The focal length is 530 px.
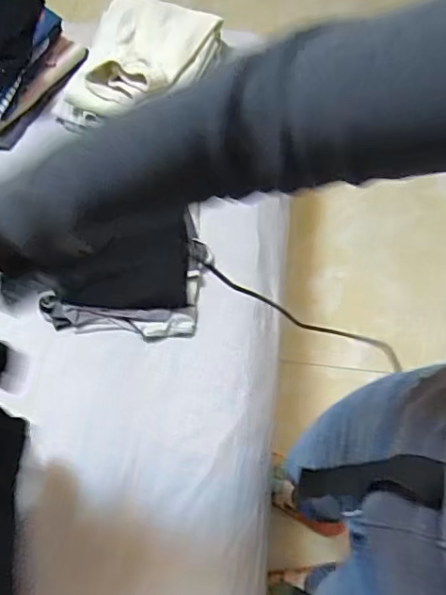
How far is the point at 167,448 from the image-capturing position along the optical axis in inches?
33.59

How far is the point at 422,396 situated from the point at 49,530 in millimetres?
545

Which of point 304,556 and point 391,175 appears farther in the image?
point 304,556

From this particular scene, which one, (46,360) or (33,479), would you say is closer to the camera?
(33,479)

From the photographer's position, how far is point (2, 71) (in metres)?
1.048

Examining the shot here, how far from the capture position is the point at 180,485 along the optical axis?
2.752ft

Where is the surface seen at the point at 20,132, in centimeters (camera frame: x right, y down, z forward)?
(-44.7, -36.5, 110.6)

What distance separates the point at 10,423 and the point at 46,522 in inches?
7.64

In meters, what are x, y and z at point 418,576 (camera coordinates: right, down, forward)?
(0.139, 0.202, 0.417)

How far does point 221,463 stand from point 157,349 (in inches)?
8.37

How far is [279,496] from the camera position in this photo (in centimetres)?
128.0

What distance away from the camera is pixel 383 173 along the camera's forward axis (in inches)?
11.21

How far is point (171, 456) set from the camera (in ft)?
2.792

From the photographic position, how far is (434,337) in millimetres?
1503

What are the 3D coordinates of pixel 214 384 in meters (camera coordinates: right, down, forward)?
(-0.019, 0.148, 0.919)

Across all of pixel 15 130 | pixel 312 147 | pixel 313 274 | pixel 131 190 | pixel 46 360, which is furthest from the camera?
pixel 313 274

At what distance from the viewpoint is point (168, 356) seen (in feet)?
3.003

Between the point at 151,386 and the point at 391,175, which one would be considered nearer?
the point at 391,175

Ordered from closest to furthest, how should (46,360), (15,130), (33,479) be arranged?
(33,479)
(46,360)
(15,130)

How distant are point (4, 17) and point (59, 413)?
0.843 m

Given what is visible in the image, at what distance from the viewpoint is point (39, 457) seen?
2.533 ft

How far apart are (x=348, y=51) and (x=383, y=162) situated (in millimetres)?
56

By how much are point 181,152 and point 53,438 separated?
0.629 metres
